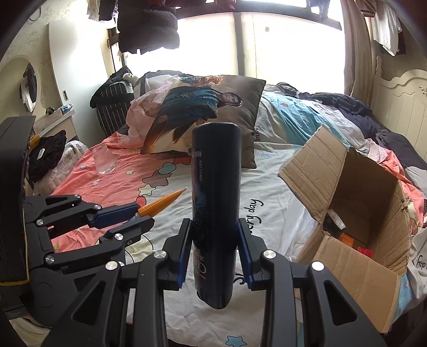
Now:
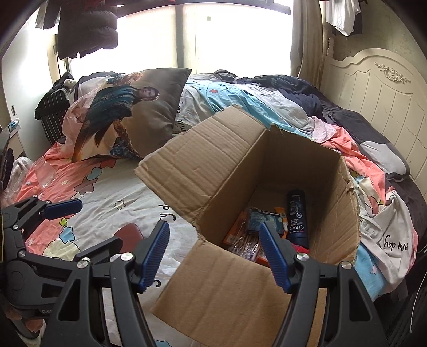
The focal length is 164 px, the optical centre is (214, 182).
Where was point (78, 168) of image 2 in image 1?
[147, 161]
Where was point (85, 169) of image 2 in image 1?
[155, 162]
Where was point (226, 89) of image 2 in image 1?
[294, 104]
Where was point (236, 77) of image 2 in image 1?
[298, 91]
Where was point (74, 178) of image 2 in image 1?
[142, 169]
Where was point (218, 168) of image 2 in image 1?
[329, 180]
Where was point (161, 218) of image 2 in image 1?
[248, 220]
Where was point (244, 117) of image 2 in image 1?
[333, 138]
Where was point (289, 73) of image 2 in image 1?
[344, 91]
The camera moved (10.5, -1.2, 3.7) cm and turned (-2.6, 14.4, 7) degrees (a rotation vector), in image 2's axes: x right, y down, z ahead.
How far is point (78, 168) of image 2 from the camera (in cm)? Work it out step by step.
Match in image 1: (147, 161)
Lens distortion: too large to triangulate
Depth: about 44.2 cm
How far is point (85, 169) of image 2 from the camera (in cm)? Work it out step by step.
Match in image 1: (155, 162)
Lens distortion: too large to triangulate
Depth: about 44.4 cm
